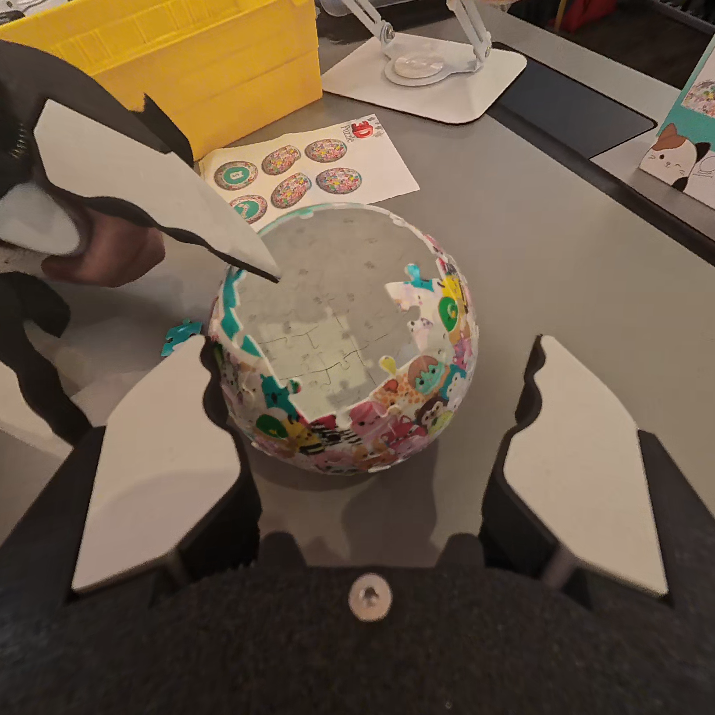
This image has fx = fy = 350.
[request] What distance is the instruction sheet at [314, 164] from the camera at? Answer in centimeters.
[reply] approximately 37.1 cm
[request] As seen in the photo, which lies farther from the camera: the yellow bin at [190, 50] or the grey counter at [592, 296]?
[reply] the yellow bin
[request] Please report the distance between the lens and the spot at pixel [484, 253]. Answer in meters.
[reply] approximately 0.286 m
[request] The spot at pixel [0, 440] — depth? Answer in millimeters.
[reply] approximately 264 mm
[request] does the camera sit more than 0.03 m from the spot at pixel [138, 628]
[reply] yes
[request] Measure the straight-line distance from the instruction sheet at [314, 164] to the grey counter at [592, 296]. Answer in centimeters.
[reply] approximately 29.5 cm
